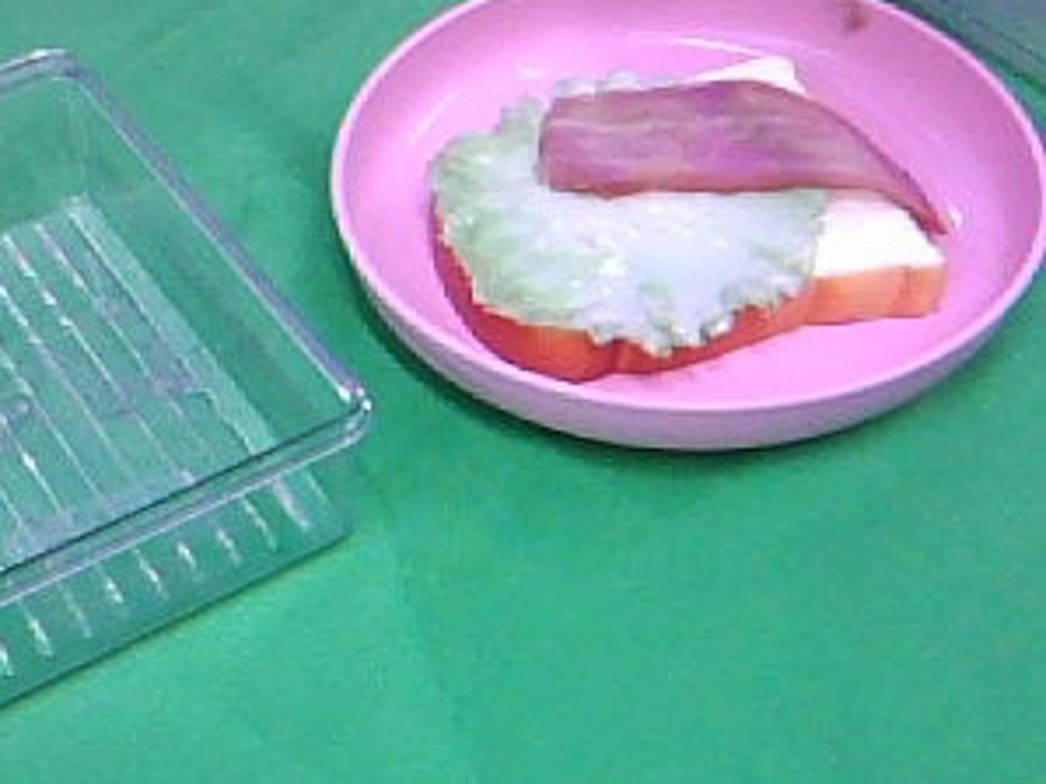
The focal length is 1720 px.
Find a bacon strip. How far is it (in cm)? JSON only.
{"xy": [694, 134], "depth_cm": 52.1}
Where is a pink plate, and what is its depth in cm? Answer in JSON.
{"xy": [897, 78], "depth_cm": 55.4}
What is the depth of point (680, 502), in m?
0.47
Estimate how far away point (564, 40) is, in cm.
58.1
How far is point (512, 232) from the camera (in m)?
0.51
